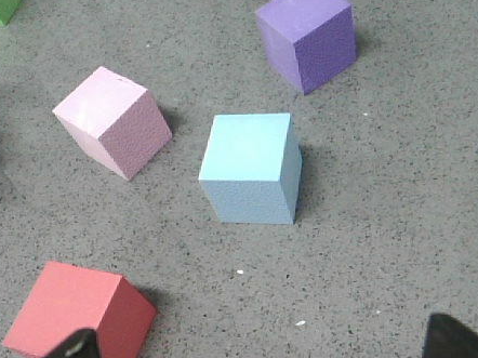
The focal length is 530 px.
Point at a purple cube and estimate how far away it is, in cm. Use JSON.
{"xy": [305, 25], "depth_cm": 43.8}
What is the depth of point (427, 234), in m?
0.382
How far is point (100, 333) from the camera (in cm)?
33.4
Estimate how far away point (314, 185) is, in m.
0.425
